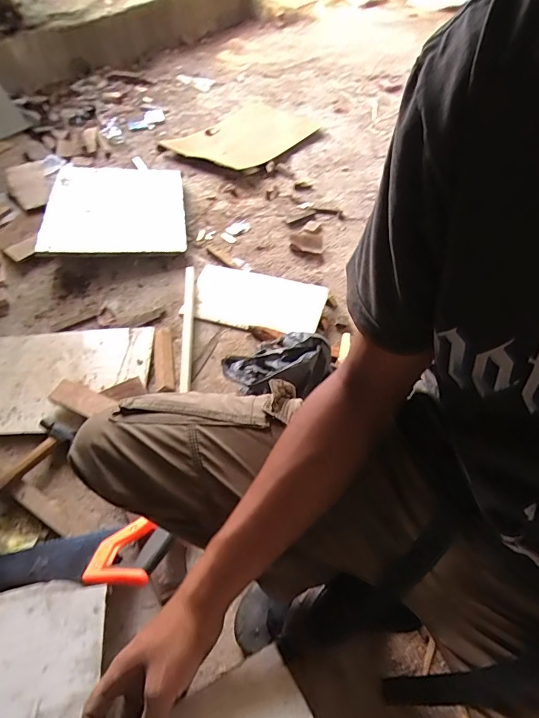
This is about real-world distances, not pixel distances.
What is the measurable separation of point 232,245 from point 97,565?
0.92m

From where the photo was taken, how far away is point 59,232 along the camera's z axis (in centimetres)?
112.8

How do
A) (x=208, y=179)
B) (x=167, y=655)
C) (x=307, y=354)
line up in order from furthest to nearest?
(x=208, y=179), (x=307, y=354), (x=167, y=655)

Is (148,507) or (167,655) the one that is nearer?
(167,655)

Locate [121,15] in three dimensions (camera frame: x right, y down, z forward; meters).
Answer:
(-0.754, -1.747, 2.161)

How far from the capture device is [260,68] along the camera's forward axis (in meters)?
2.17

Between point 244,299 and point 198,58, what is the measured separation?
1.68 metres

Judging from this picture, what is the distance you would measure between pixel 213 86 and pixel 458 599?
229.0cm

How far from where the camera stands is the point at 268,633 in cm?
61.0

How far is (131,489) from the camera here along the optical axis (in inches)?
18.55

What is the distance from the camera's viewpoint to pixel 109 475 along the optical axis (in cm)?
47.5

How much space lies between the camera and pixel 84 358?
0.95 metres

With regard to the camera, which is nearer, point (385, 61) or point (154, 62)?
point (154, 62)

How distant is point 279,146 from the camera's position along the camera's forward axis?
5.429ft

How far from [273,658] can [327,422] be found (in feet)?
0.77

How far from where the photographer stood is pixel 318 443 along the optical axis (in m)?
0.39

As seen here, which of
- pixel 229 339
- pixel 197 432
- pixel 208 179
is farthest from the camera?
pixel 208 179

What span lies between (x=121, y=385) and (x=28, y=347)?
262mm

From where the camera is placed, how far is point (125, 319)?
1045 millimetres

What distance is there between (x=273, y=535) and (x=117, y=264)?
89.8cm

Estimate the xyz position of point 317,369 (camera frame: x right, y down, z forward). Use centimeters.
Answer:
(8.9, 1.9, 79.9)

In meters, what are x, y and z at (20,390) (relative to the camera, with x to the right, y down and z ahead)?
(-0.519, 0.067, 0.885)

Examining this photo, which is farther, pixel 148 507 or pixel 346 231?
pixel 346 231
